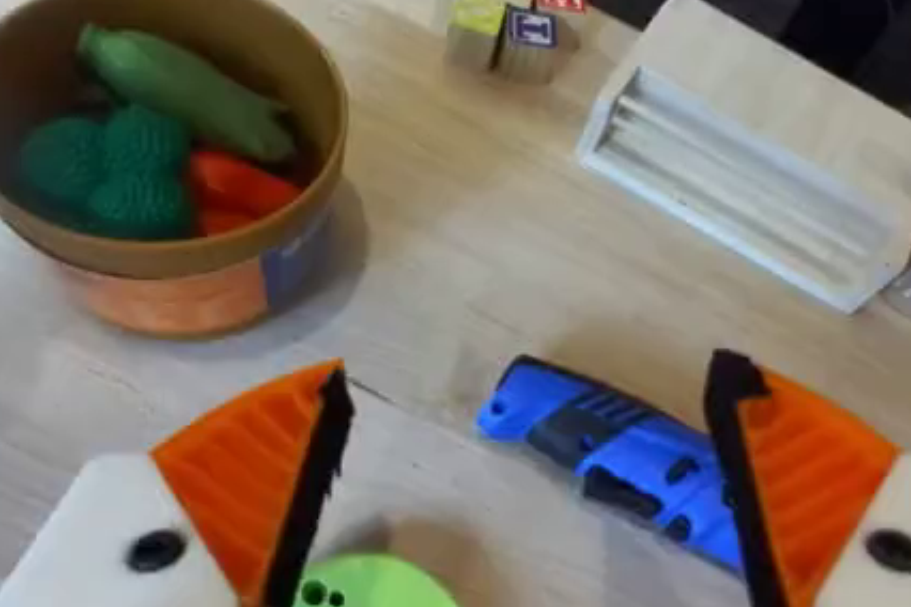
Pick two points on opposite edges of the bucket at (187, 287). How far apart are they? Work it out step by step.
Physical size ≈ 14.2 cm
Edge pixels: (43, 251), (294, 21)
Apparent size = √((294 - 43)² + (251 - 21)²) = 340 px
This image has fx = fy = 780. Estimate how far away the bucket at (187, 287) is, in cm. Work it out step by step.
Distance from the camera = focal length × physical size / apparent size = 780 × 14.2 / 340 = 32.6 cm
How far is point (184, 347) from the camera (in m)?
0.362
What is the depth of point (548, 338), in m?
0.404
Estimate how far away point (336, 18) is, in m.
0.480
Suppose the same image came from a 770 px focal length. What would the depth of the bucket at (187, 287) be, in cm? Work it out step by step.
Distance from the camera = focal length × physical size / apparent size = 770 × 14.2 / 340 = 32.2 cm
